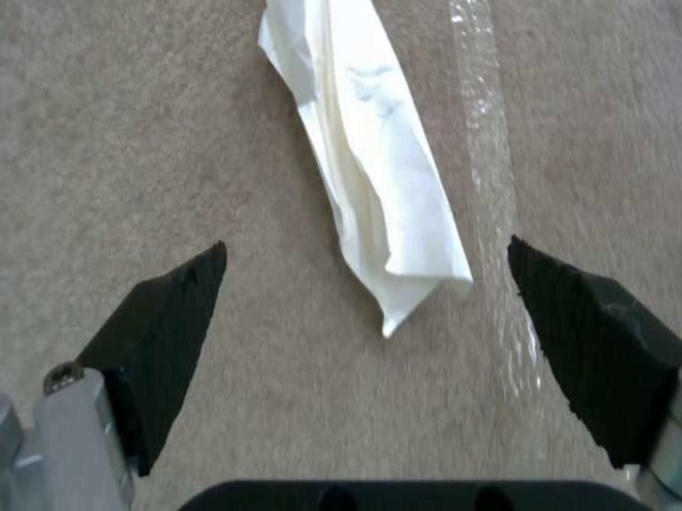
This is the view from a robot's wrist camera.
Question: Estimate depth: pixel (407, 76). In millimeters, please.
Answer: 298 millimeters

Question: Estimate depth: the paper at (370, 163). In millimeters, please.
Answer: 245 millimeters

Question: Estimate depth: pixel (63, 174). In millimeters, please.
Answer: 252 millimeters

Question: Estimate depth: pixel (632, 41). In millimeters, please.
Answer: 336 millimeters

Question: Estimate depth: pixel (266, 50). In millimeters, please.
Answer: 258 millimeters

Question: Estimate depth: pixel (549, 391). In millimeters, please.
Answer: 288 millimeters

